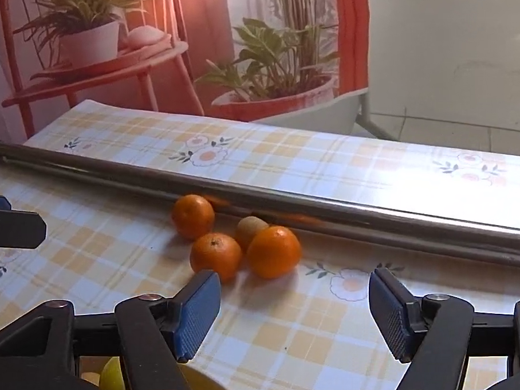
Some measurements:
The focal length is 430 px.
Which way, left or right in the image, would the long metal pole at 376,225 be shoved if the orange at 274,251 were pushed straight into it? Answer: Right.
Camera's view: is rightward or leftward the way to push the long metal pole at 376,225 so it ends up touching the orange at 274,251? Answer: Leftward.
